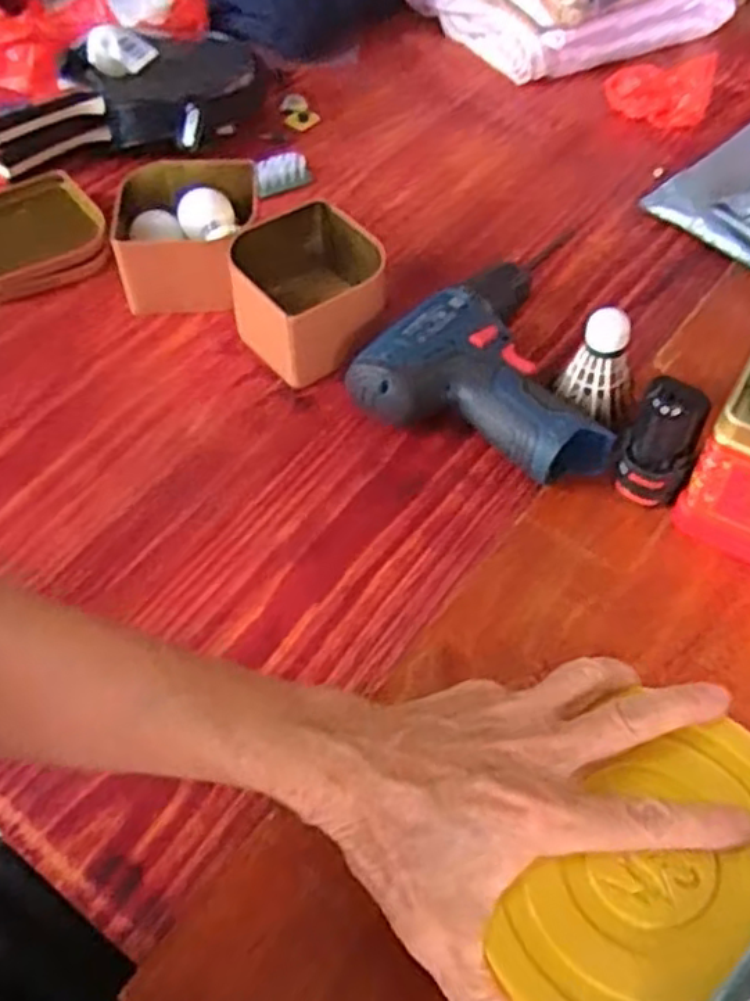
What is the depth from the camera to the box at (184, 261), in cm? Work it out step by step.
Edge pixels: (183, 159), (183, 314)
True size across the view: about 11.3 cm
Size in the image = 314 - 159 = 155 px
Focal length: about 870 px
Distance from the camera = focal length * true size / size in the image = 870 * 11.3 / 155 = 63.4 cm
